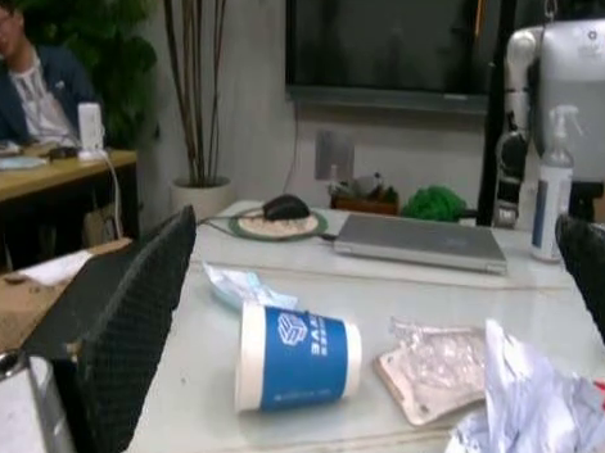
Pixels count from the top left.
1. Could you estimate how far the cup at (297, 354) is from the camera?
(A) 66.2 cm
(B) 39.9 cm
(B) 39.9 cm
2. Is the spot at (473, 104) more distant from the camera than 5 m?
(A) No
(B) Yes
(A) No
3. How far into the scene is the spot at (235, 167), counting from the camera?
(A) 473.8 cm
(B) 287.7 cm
(B) 287.7 cm
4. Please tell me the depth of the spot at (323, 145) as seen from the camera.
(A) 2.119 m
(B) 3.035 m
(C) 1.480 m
(A) 2.119 m
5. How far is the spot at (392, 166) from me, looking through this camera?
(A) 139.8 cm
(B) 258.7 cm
(B) 258.7 cm
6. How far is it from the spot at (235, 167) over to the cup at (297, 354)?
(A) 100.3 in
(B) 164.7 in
(A) 100.3 in
